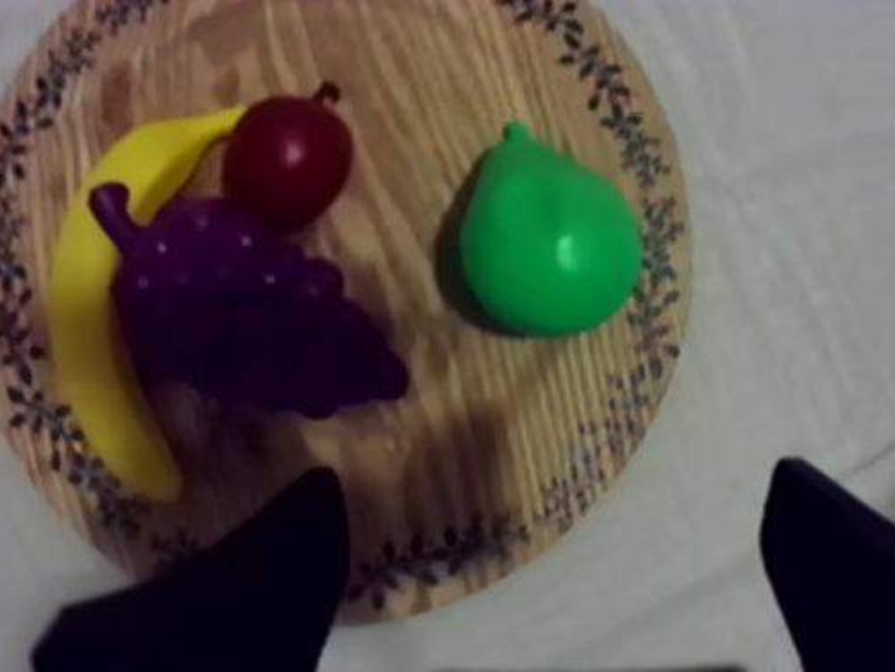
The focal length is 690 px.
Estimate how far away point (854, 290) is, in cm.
36.9
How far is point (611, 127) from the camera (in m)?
0.311
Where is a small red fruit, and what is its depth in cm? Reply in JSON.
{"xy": [288, 158], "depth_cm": 22.7}
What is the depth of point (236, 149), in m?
0.229
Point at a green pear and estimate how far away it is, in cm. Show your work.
Location: (545, 242)
Opposite edges: (469, 199), (626, 298)
Size in the image = √((626 − 469)² + (298 − 199)²) = 186 px
Physical size ≈ 7.0 cm
Distance = focal length × physical size / size in the image = 690 × 7.0 / 186 = 26.0 cm
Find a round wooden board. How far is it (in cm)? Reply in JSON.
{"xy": [485, 447], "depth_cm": 29.2}
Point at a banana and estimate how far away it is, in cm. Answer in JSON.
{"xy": [83, 340], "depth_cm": 20.6}
